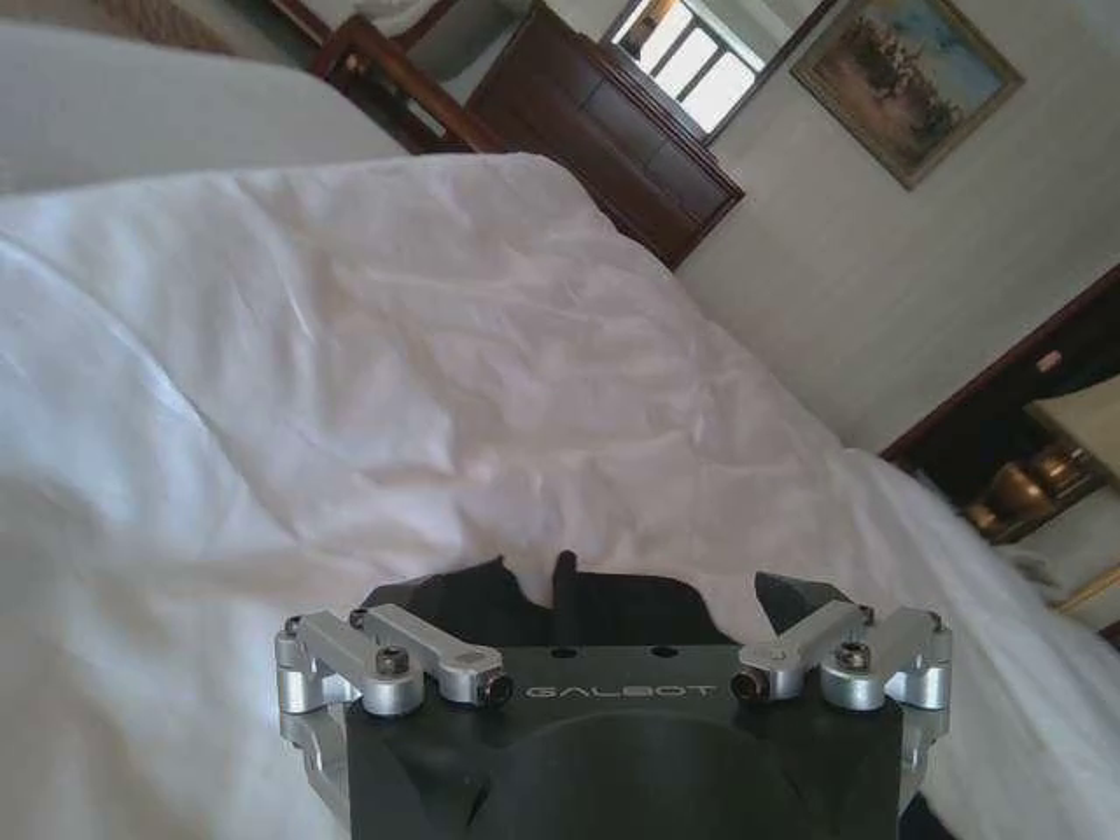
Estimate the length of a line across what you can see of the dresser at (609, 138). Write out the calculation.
Physical span ≈ 115.7 cm
Edge pixels: (500, 57), (719, 219)
Apparent span = √((719 − 500)² + (219 − 57)²) = 272 px
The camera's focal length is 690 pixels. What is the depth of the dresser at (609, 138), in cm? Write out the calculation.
Depth = focal length × physical span / apparent span = 690 × 115.7 / 272 = 293.5 cm
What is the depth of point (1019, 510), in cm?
239.2
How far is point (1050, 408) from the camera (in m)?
2.303
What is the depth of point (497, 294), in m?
0.686
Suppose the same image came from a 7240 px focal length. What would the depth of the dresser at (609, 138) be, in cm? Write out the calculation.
Depth = focal length × physical span / apparent span = 7240 × 115.7 / 272 = 3079.7 cm
